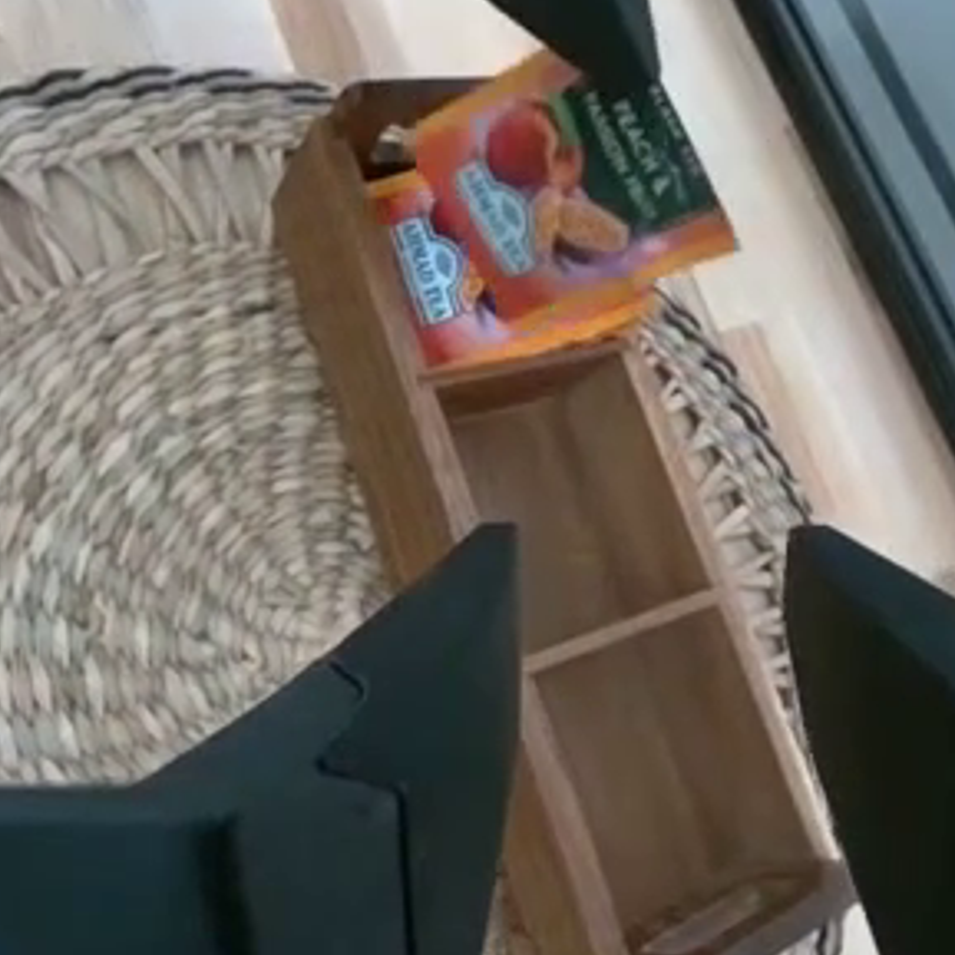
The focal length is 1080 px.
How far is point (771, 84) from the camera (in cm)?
49.1
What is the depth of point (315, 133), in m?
0.305
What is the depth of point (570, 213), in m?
0.282
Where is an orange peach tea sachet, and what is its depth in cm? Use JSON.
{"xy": [573, 203], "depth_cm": 28.2}
